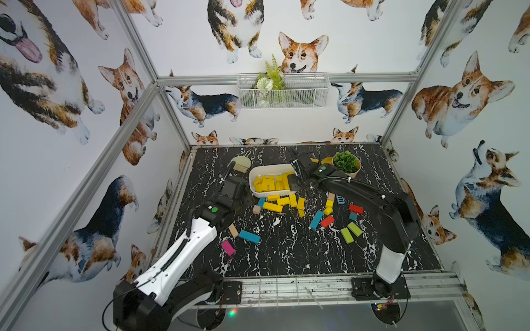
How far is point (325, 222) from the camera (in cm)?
92.6
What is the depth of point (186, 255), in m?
0.454
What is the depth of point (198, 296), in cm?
58.3
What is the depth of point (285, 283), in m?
0.782
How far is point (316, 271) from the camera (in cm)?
80.2
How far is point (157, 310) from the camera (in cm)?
38.2
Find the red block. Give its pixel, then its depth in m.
(326, 223), 0.925 m
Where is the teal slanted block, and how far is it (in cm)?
(316, 219), 92.9 cm
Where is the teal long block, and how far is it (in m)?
(251, 237), 0.880 m
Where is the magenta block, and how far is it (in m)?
(226, 245), 0.861 m
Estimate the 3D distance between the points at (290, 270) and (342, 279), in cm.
19.9
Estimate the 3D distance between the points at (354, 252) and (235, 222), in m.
0.524
